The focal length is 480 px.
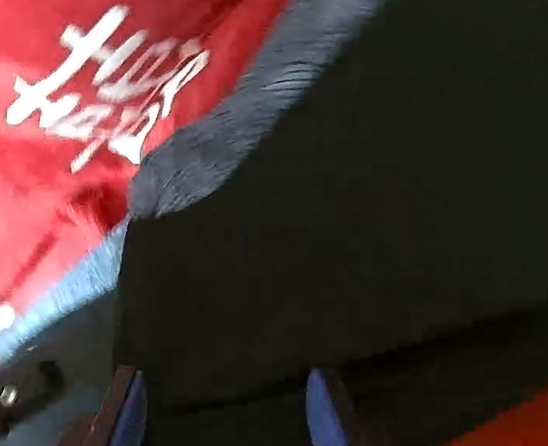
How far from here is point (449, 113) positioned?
13.1 centimetres

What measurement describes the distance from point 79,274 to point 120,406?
29.0 centimetres

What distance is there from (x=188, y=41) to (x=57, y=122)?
12.3cm

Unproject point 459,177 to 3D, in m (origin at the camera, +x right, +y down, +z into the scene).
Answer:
(0.053, -0.013, 0.128)

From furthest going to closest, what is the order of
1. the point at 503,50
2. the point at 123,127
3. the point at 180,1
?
the point at 123,127
the point at 180,1
the point at 503,50

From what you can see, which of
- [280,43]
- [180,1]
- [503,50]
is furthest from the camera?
[180,1]

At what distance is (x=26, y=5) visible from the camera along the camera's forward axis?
0.24 meters

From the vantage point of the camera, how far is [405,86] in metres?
0.14

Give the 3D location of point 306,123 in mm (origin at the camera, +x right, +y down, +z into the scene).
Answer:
(11, -34, 163)

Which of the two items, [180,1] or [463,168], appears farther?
[180,1]

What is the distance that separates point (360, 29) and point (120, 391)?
0.13 metres

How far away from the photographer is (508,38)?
0.12m

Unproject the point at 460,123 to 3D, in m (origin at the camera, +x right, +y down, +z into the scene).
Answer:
(0.054, -0.029, 0.128)

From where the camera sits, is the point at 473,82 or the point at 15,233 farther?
the point at 15,233

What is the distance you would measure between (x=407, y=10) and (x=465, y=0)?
0.067 ft

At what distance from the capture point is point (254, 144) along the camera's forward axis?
0.18 meters

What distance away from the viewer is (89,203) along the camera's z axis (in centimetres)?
41.4

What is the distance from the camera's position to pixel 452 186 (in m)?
0.13

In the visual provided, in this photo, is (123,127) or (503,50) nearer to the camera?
(503,50)

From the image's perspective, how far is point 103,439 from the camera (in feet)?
0.27

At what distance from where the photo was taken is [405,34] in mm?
140

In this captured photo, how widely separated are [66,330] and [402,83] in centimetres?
31.6

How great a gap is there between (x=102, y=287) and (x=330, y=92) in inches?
9.87
